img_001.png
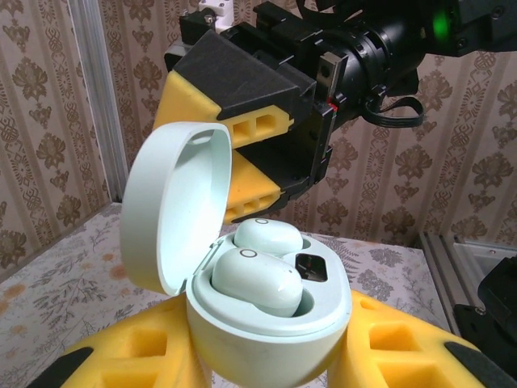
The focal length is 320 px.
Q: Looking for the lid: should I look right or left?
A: left
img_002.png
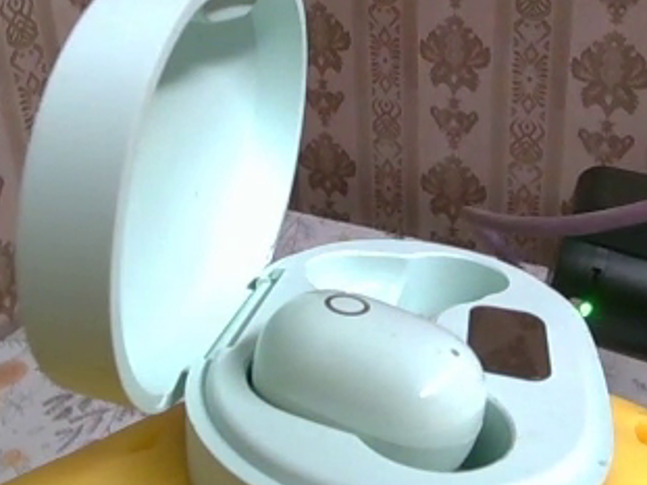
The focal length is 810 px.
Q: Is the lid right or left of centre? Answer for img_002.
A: left
